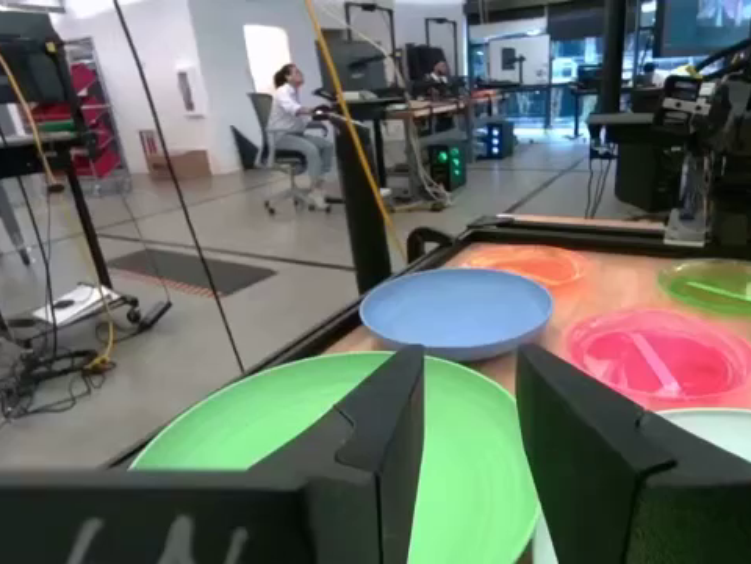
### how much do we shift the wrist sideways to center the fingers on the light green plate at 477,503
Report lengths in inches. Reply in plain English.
My estimate is 0.9 inches right.

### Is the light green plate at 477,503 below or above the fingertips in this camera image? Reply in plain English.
In the camera image, the light green plate at 477,503 is below the fingertips.

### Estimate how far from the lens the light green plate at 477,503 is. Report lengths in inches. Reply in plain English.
Close to 12.4 inches.

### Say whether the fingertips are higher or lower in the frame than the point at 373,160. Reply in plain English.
The fingertips are lower in the frame.

